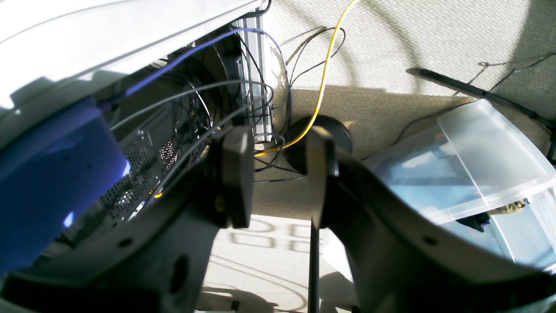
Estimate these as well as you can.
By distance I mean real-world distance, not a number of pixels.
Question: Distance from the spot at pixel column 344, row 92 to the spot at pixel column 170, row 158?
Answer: 0.456 m

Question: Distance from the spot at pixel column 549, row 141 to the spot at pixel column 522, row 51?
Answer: 0.283 m

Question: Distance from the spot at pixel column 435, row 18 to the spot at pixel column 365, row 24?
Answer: 0.141 m

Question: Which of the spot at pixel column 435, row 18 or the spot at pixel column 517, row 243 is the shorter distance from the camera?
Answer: the spot at pixel column 435, row 18

